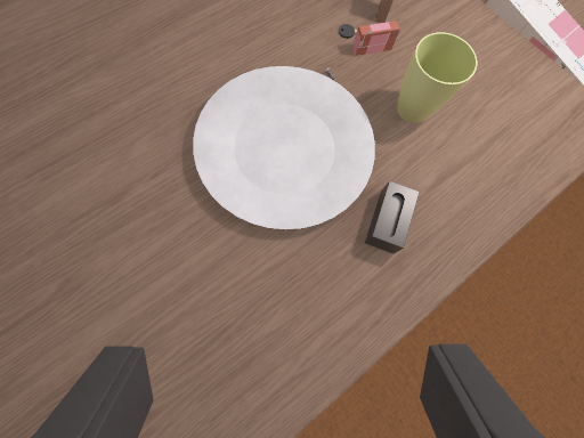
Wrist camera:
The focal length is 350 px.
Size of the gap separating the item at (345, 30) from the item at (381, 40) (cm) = 1.6
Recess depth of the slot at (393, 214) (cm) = 0.7
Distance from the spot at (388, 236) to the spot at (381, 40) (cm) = 26.8
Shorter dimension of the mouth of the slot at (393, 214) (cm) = 1.5
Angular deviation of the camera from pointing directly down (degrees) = 17
